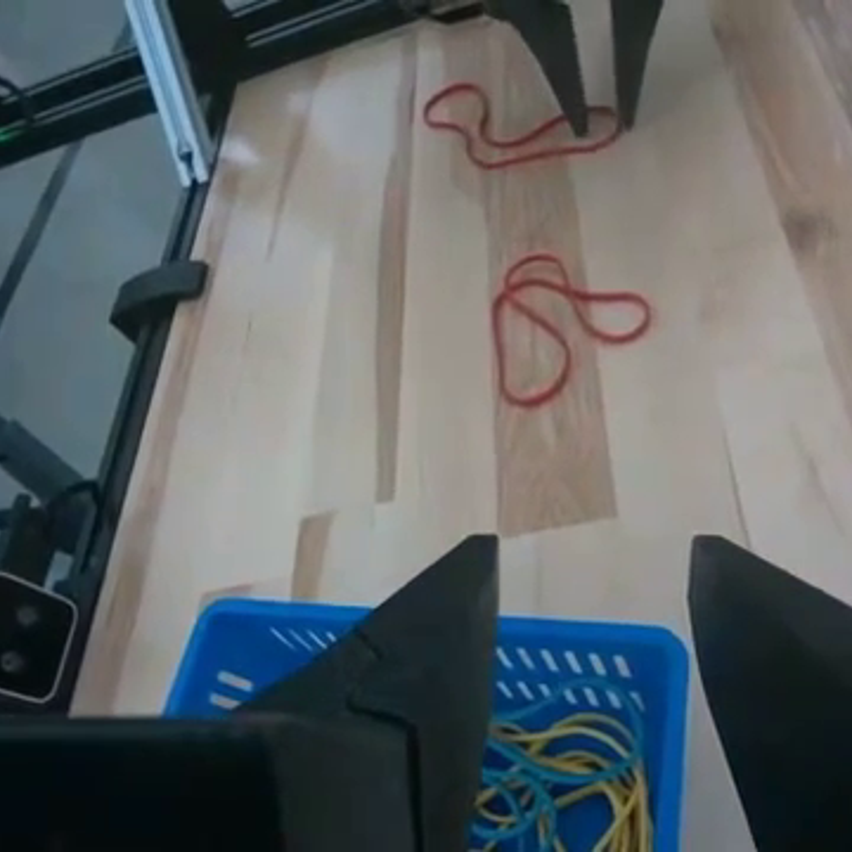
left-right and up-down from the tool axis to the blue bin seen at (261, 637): left: 94mm, then down: 91mm
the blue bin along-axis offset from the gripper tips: 109mm
